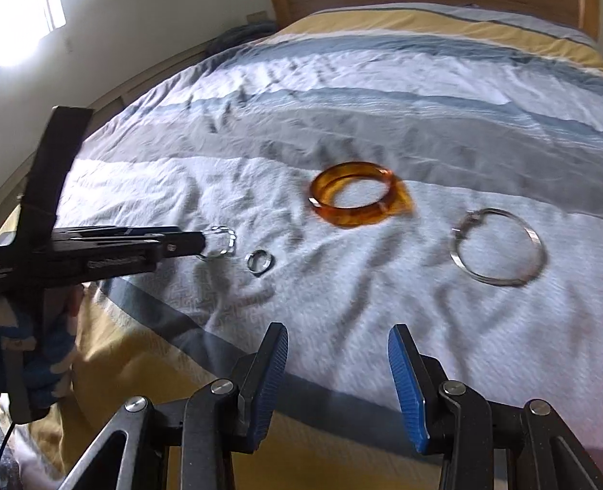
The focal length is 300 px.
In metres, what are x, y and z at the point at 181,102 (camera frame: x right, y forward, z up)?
(-0.324, 0.670, 0.372)

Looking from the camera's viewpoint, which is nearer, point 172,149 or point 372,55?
point 172,149

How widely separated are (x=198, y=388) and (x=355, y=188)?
0.650 ft

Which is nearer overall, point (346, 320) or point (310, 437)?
point (310, 437)

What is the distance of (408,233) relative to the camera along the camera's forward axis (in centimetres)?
20.1

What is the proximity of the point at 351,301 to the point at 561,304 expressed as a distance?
0.138m

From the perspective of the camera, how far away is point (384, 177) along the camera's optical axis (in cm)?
24.5

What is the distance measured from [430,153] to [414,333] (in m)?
0.191

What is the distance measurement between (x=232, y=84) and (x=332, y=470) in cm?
77.3

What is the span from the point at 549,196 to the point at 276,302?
9.53 inches

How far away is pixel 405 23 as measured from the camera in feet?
2.864

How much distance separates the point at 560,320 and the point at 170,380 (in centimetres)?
24.8

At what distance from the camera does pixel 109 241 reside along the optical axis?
0.154m

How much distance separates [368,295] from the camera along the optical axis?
176 millimetres

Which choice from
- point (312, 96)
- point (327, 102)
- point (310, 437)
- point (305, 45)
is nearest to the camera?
point (310, 437)

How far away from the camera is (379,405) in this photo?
0.430 feet

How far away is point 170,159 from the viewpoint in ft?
1.290

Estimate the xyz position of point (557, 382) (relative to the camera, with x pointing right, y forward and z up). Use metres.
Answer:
(0.135, 0.101, -0.074)

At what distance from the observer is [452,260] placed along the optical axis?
0.577 ft

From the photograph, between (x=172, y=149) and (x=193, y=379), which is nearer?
(x=193, y=379)

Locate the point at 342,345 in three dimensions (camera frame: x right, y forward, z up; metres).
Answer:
(0.023, 0.160, -0.057)

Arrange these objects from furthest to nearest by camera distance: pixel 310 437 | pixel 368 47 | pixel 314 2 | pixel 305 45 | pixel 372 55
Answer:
pixel 314 2 > pixel 305 45 > pixel 368 47 > pixel 372 55 > pixel 310 437

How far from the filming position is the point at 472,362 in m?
0.128
